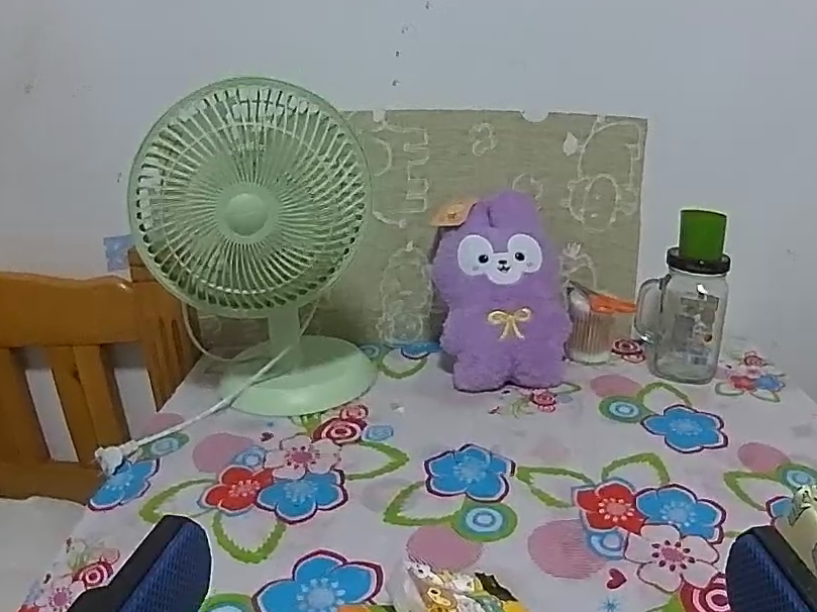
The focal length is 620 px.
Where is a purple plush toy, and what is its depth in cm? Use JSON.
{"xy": [502, 295], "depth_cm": 64.9}
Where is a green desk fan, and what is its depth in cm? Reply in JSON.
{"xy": [252, 255], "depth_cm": 50.6}
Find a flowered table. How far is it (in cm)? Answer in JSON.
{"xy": [359, 477], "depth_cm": 51.2}
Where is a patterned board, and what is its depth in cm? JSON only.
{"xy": [560, 174], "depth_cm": 72.8}
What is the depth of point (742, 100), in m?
0.700
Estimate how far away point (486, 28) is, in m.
0.656
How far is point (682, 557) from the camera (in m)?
0.409
